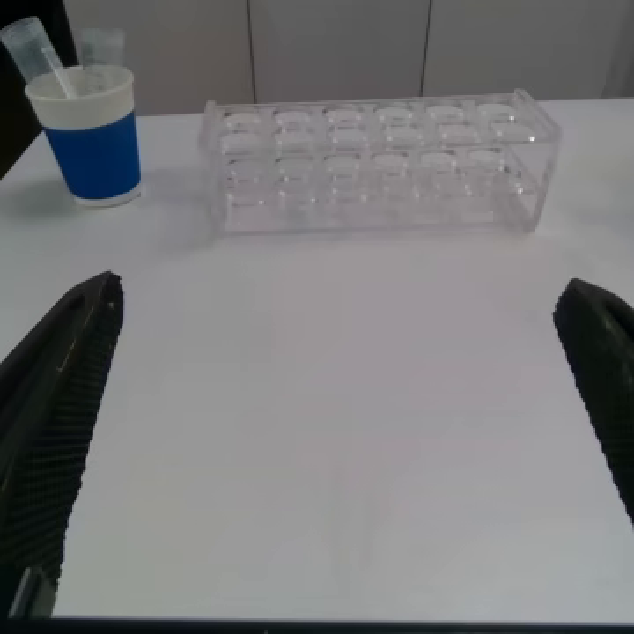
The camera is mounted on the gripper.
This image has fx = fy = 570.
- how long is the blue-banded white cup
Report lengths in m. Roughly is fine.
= 0.10
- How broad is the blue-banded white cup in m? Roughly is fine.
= 0.06
